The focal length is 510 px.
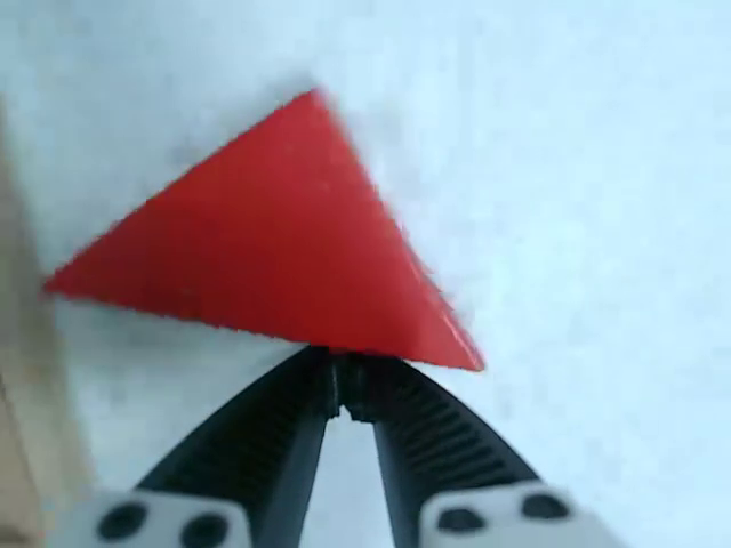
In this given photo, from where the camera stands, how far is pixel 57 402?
132 mm

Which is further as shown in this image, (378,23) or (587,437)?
(587,437)

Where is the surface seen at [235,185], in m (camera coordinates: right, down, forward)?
(-0.031, -0.019, 0.112)

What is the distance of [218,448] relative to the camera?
9.1 cm

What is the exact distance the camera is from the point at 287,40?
0.341 ft

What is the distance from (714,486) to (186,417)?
0.148m

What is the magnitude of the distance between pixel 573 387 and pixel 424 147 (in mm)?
73

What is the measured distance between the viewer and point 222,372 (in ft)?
0.428

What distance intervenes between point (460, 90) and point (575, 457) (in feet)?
0.334

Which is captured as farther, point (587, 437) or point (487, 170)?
point (587, 437)

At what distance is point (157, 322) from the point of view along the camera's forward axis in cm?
12.5

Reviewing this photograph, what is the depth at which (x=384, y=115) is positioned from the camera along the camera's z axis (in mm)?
109

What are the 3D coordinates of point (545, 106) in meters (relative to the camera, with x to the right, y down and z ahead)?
(0.035, -0.035, 0.109)

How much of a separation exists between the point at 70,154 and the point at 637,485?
0.550ft

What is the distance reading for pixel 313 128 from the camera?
109mm

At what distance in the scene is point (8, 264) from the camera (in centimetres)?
11.8
